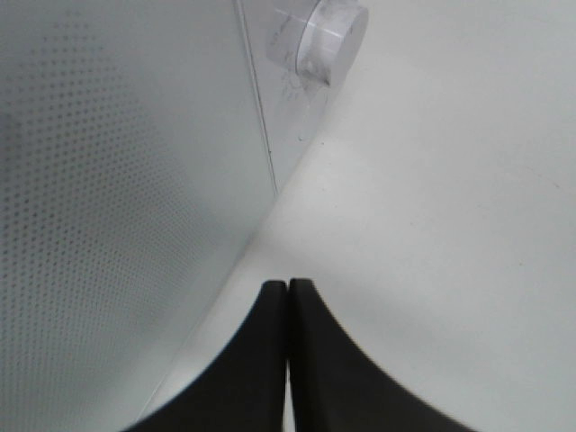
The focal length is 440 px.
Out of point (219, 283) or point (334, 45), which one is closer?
point (334, 45)

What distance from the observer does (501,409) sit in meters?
0.251

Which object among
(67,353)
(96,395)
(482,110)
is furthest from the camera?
(482,110)

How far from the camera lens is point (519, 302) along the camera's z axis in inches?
10.69

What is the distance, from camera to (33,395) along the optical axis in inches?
5.75

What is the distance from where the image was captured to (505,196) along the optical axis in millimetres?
297

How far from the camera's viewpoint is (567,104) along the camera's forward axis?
32.0 cm

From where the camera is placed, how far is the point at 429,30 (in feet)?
1.149

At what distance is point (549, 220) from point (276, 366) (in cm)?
27.4

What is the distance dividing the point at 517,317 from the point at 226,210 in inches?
7.31

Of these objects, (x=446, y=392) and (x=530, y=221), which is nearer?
(x=446, y=392)

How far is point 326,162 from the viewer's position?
0.311 meters

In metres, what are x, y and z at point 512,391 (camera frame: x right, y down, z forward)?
(0.128, 0.110, 0.254)

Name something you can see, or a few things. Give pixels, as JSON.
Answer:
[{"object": "knob", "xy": [332, 38]}]

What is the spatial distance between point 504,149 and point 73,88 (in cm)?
28.3

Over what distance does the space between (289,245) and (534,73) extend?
22.3cm

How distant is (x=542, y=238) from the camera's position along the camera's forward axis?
0.286m

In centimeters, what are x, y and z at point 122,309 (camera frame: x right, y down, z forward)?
(-6.4, 4.4, 17.6)
